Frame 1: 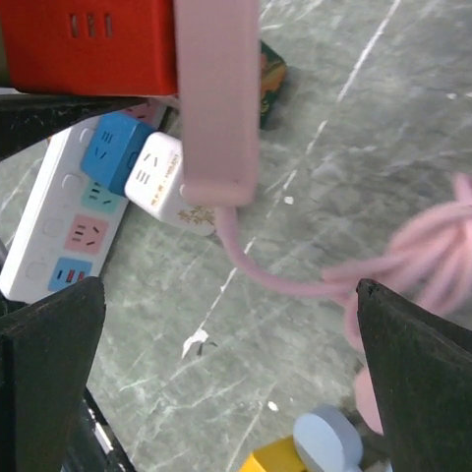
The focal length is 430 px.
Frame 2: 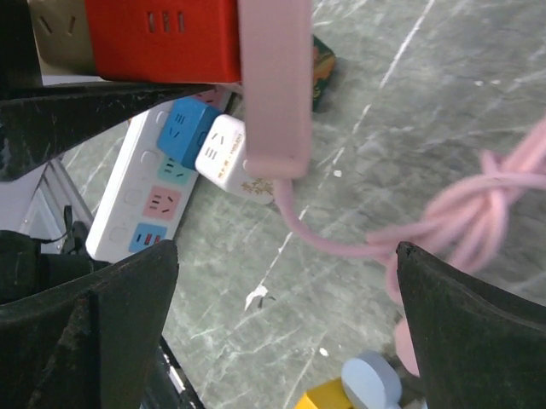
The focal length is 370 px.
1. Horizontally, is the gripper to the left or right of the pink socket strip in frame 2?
left
